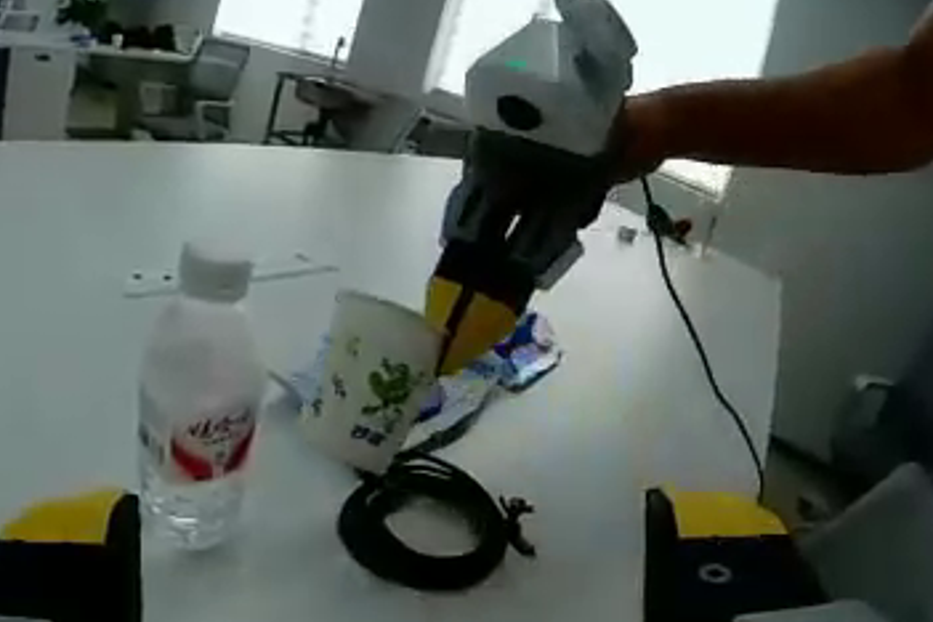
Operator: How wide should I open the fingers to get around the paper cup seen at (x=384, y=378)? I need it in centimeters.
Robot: ~5.3 cm
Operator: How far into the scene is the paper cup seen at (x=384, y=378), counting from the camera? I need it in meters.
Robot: ~0.266 m
